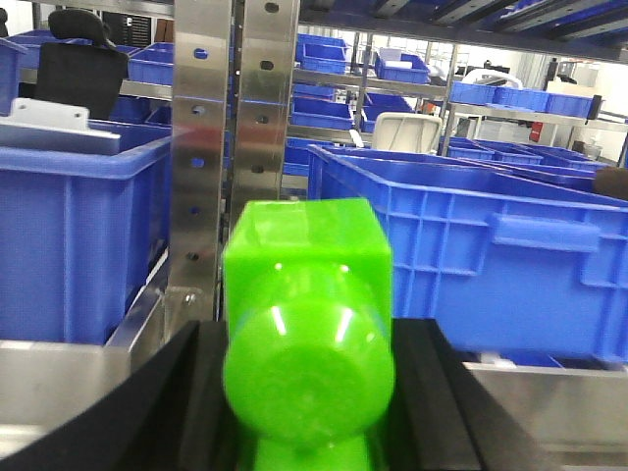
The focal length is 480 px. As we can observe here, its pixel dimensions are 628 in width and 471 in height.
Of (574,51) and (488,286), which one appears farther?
(574,51)

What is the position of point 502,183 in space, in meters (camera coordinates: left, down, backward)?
(-0.343, -0.051, -0.830)

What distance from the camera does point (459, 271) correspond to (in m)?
0.480

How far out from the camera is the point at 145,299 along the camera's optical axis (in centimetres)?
44.4

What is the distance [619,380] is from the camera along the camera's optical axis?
411mm

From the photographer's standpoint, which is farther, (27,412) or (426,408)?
(27,412)

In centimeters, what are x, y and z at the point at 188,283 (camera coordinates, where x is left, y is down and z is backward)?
(11.7, 7.3, -50.4)

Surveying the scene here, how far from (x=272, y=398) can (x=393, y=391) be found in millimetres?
23

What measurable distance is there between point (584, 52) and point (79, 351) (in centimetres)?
112.2

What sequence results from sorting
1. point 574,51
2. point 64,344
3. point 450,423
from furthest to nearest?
point 574,51, point 64,344, point 450,423

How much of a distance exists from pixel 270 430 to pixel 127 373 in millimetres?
387

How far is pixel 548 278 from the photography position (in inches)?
19.24

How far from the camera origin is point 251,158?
509 millimetres

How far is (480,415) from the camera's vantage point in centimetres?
7.8

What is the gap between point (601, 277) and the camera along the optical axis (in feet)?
1.592

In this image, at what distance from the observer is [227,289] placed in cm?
9.3

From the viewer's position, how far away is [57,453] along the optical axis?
0.066 metres

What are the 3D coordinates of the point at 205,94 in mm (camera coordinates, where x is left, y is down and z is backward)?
(85, -105, -430)

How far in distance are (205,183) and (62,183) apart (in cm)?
13.1

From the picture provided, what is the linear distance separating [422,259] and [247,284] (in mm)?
406

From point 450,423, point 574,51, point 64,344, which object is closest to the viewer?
point 450,423

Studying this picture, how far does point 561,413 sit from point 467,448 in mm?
444
